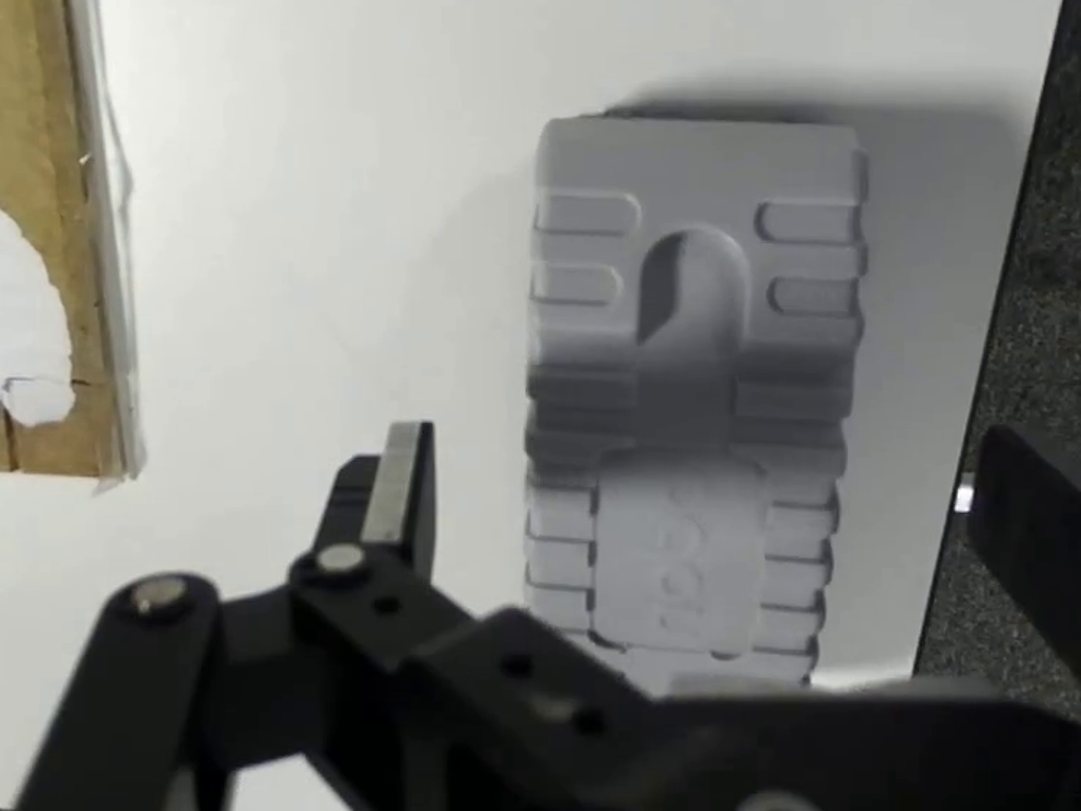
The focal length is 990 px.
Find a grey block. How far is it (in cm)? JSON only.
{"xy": [692, 384], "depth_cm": 16.2}
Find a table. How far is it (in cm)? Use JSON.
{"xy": [310, 255], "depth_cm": 21.9}
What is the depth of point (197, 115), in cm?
21.0
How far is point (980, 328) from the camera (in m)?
0.207
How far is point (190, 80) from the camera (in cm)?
20.8
